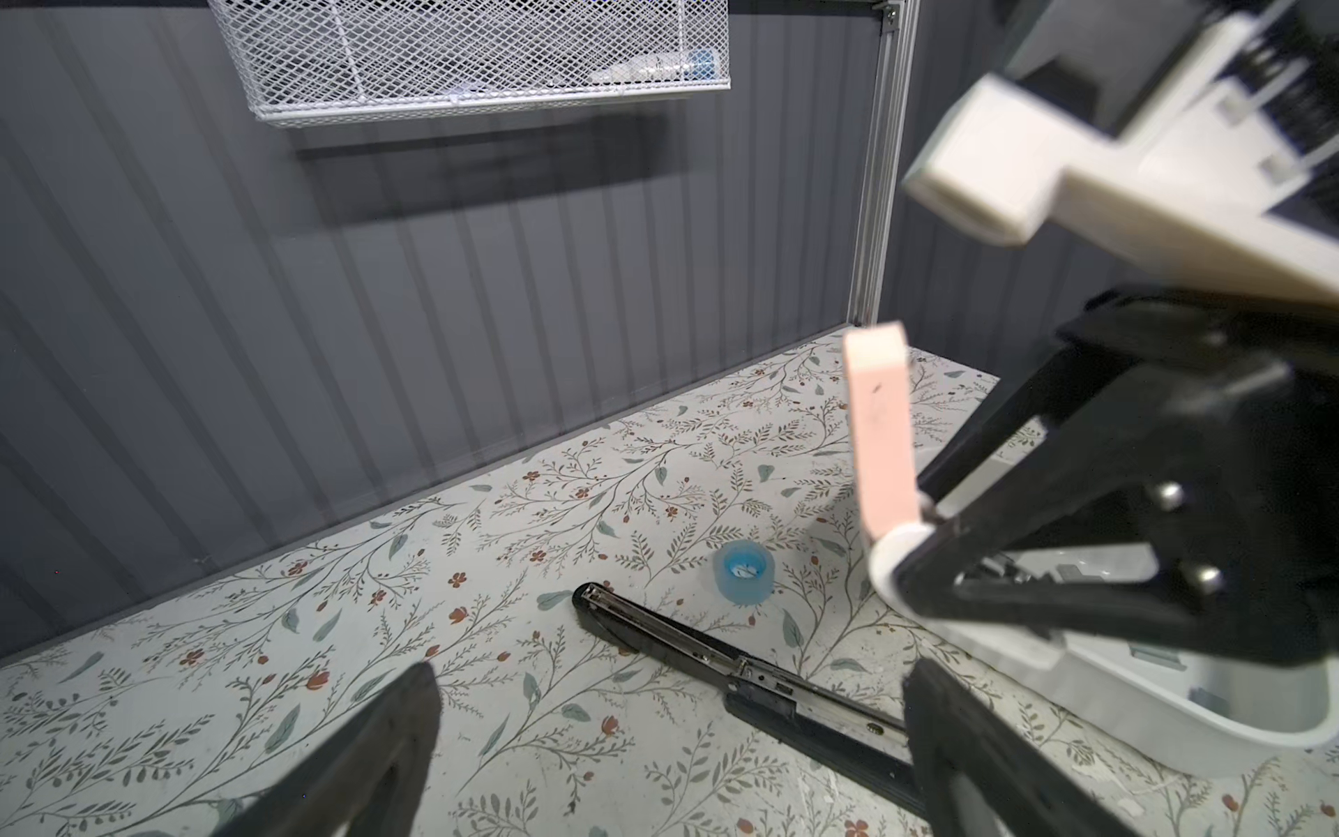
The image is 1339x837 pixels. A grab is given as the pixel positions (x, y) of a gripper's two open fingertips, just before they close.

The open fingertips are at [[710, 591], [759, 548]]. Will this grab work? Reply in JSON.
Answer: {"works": true}

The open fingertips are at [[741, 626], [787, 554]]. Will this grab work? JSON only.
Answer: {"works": false, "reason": "slips"}

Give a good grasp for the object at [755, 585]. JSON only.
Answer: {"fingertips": [[702, 573], [786, 578]]}

